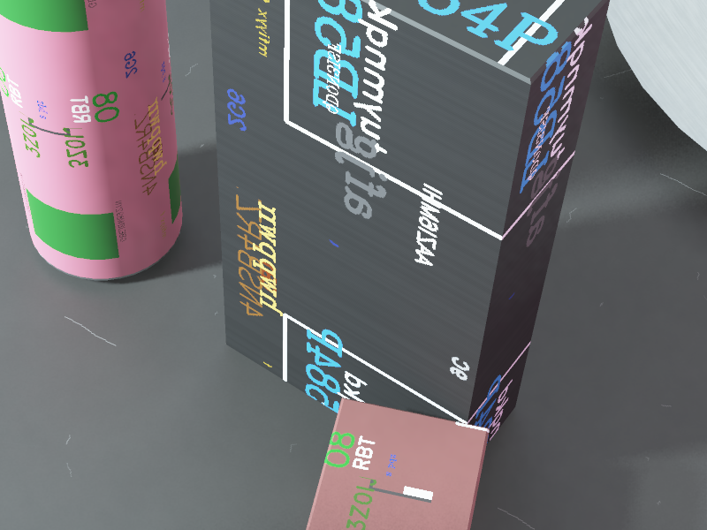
Which lies at a shorter distance from the camera: the spot at (661, 217) or the spot at (360, 164)? spot at (360, 164)
Camera-to-spot at (546, 312) range, in cm? A rough figure will do. Digits only. 50
Guess how far the spot at (322, 262) is from the lens. (in cm) A rough figure will do. Digits only. 42
At what distance from the camera does the spot at (551, 274) appear, in cm? A rough figure will do. Digits only. 51
